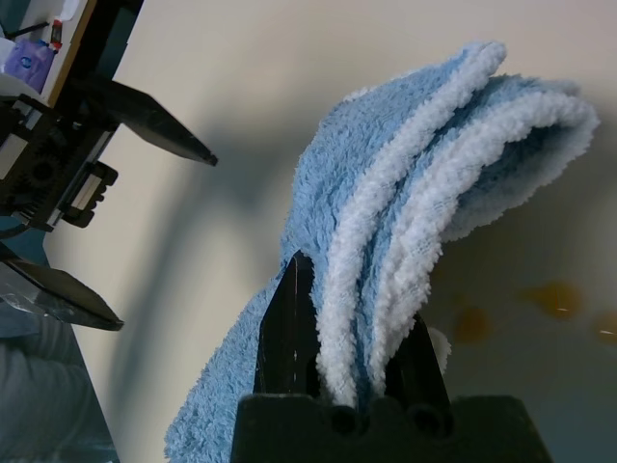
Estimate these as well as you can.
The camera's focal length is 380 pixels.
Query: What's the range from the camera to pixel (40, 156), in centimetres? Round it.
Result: 19 cm
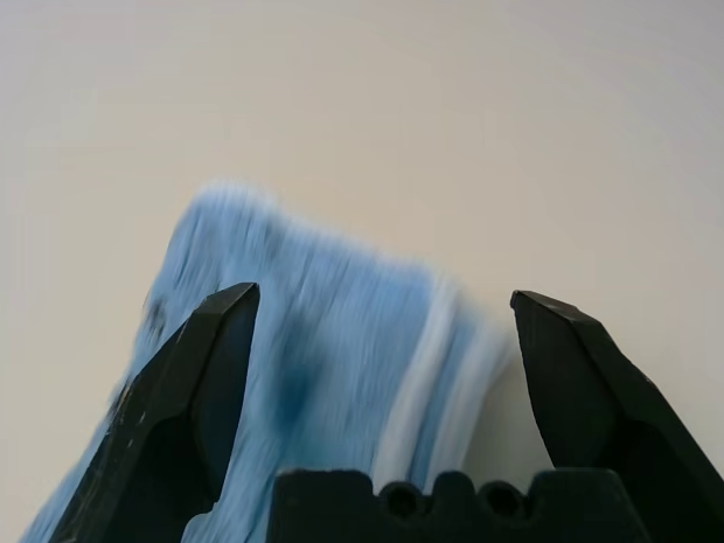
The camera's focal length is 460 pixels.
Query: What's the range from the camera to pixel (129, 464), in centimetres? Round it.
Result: 6 cm
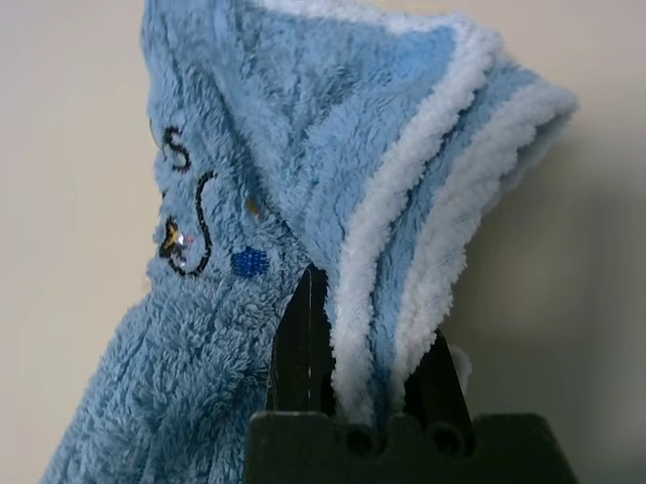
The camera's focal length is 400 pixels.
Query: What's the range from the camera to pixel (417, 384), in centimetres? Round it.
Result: 8 cm
